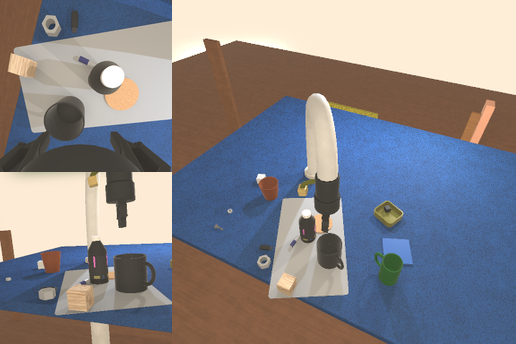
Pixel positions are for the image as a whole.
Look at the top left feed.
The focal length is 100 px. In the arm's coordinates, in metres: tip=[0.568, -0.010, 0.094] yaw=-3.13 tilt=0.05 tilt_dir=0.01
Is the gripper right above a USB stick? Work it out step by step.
USB stick: at (75, 21)
Where the gripper would land: (82, 106)
Gap right in the picture ≈ -0.020 m
Gap up in the picture ≈ 0.220 m
Picture right, in the arm's axes = (cos(yaw), sin(yaw)) = (cos(-3.13), sin(-3.13)) = (-1.000, -0.012)
Picture up, in the arm's axes = (-sin(yaw), cos(yaw)) = (0.012, -1.000)
Move = gap right * picture right + gap up * picture up = -0.020 * (-1.000, -0.012) + 0.220 * (0.012, -1.000) = (0.023, -0.220) m
New position = tip + move = (0.568, -0.010) + (0.023, -0.220) = (0.591, -0.230) m
Distance to move = sqrt(0.023^2 + (-0.220)^2) = 0.221 m
Lined up (within 0.02 m)? 0.221 >= 0.02, so no
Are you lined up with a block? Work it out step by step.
Block: at (22, 66)
Where the gripper would land: (82, 106)
Gap right in the picture ≈ -0.145 m
Gap up in the picture ≈ 0.109 m
Picture right, in the arm's axes = (cos(yaw), sin(yaw)) = (cos(-3.13), sin(-3.13)) = (-1.000, -0.012)
Picture up, in the arm's axes = (-sin(yaw), cos(yaw)) = (0.012, -1.000)
Move = gap right * picture right + gap up * picture up = -0.145 * (-1.000, -0.012) + 0.109 * (0.012, -1.000) = (0.146, -0.107) m
New position = tip + move = (0.568, -0.010) + (0.146, -0.107) = (0.714, -0.117) m
Distance to move = sqrt(0.146^2 + (-0.107)^2) = 0.181 m
Lined up (within 0.02 m)? 0.181 >= 0.02, so no
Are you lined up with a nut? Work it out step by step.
Nut: at (49, 21)
Where the gripper would land: (82, 106)
Gap right in the picture ≈ -0.085 m
Gap up in the picture ≈ 0.221 m
Picture right, in the arm's axes = (cos(yaw), sin(yaw)) = (cos(-3.13), sin(-3.13)) = (-1.000, -0.012)
Picture up, in the arm's axes = (-sin(yaw), cos(yaw)) = (0.012, -1.000)
Move = gap right * picture right + gap up * picture up = -0.085 * (-1.000, -0.012) + 0.221 * (0.012, -1.000) = (0.088, -0.220) m
New position = tip + move = (0.568, -0.010) + (0.088, -0.220) = (0.656, -0.230) m
Distance to move = sqrt(0.088^2 + (-0.220)^2) = 0.237 m
Lined up (within 0.02 m)? 0.237 >= 0.02, so no
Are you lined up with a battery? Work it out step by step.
Battery: at (87, 62)
Where the gripper would land: (82, 106)
Gap right in the picture ≈ 0.011 m
Gap up in the picture ≈ 0.122 m
Picture right, in the arm's axes = (cos(yaw), sin(yaw)) = (cos(-3.13), sin(-3.13)) = (-1.000, -0.012)
Picture up, in the arm's axes = (-sin(yaw), cos(yaw)) = (0.012, -1.000)
Move = gap right * picture right + gap up * picture up = 0.011 * (-1.000, -0.012) + 0.122 * (0.012, -1.000) = (-0.010, -0.122) m
New position = tip + move = (0.568, -0.010) + (-0.010, -0.122) = (0.558, -0.132) m
Distance to move = sqrt((-0.010)^2 + (-0.122)^2) = 0.122 m
Lined up (within 0.02 m)? 0.122 >= 0.02, so no
